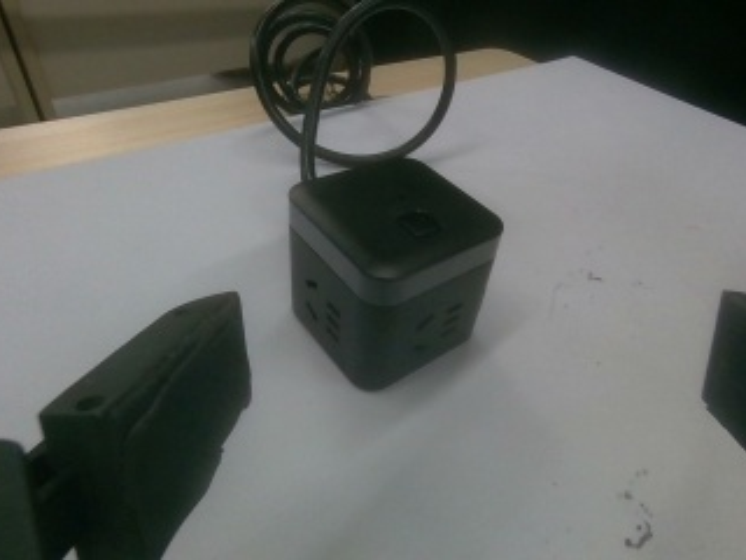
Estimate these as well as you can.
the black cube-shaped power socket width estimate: 0.073 m
